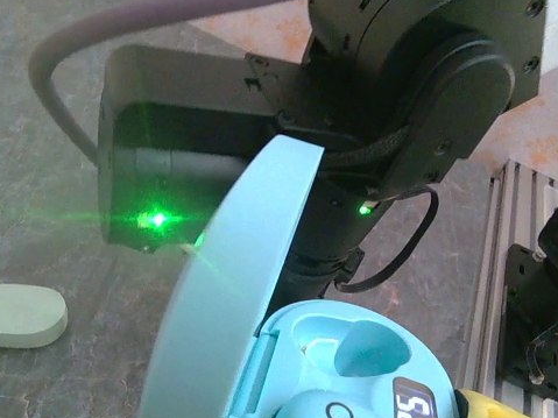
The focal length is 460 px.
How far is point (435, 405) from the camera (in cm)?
8.2
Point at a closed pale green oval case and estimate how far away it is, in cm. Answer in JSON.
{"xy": [16, 316], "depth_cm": 30.3}
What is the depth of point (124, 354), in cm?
33.4
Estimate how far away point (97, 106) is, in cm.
50.5
